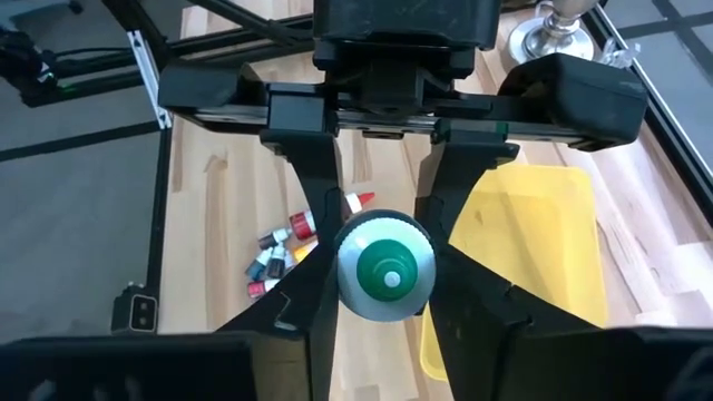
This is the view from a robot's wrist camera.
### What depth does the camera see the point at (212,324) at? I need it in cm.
Looks like 46.4 cm.

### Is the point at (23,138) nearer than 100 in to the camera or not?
Yes.

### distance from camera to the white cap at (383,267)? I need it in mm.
Approximately 89 mm.

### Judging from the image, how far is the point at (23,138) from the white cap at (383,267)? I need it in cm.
Close to 235.2 cm.

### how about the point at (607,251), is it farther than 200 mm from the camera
Yes.

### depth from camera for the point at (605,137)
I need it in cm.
Close to 13.0 cm.

